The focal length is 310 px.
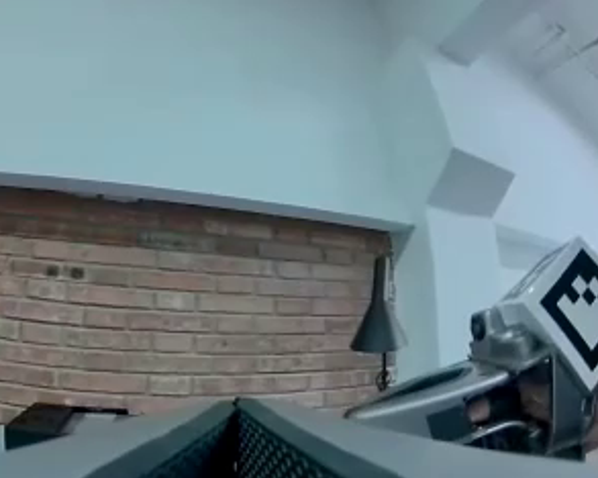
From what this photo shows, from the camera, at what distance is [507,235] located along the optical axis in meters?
1.398

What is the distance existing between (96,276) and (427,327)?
1020 mm

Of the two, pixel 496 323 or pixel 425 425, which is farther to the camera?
pixel 496 323

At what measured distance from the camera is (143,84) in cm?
76.7

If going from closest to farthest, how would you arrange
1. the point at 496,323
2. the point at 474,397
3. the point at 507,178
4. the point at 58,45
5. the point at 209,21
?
the point at 474,397, the point at 496,323, the point at 58,45, the point at 209,21, the point at 507,178

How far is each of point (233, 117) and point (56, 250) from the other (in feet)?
2.105

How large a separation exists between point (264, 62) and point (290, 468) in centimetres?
113.8

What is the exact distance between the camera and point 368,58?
49.36 inches

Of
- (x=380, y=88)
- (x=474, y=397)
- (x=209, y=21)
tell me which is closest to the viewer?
(x=474, y=397)

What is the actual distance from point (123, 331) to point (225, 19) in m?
1.111

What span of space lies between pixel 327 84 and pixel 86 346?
1.161 m

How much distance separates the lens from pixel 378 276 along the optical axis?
2.753 ft

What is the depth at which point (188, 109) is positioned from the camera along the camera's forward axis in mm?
811

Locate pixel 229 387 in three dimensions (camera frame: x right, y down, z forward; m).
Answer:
(-0.184, 0.420, 0.797)

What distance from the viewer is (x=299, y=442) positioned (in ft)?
0.250

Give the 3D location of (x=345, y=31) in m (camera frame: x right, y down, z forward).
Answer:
(0.237, -0.915, 1.247)

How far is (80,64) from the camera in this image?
0.692 meters

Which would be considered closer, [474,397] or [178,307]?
[474,397]

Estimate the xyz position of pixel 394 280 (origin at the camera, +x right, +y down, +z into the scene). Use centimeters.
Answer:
(35.6, 15.2, 113.8)

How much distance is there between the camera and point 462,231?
109.8cm

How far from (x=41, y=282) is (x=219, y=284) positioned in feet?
1.648

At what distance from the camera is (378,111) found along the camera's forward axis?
1.170m
